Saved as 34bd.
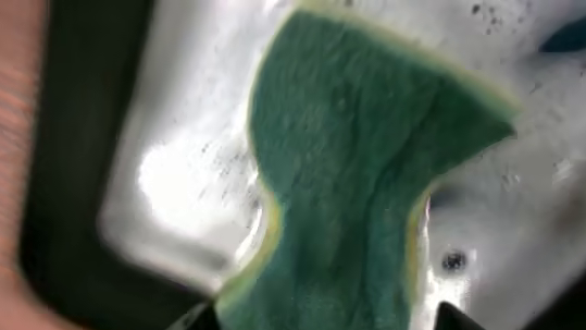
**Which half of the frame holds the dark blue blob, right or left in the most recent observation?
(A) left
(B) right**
B

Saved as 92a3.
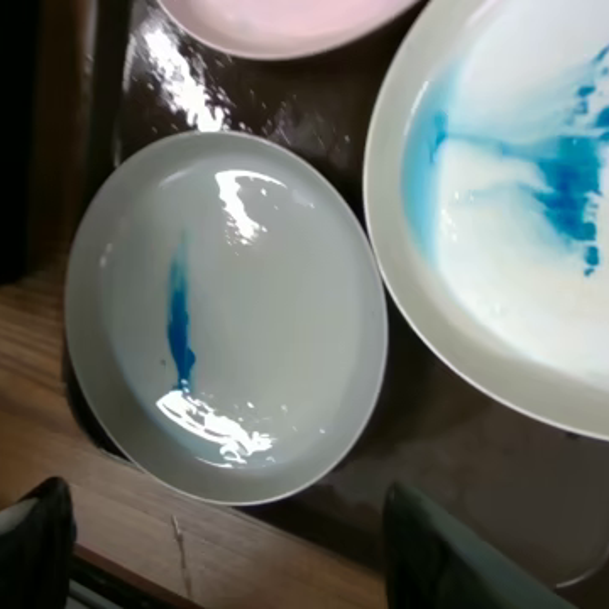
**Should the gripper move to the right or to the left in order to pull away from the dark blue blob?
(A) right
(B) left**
A

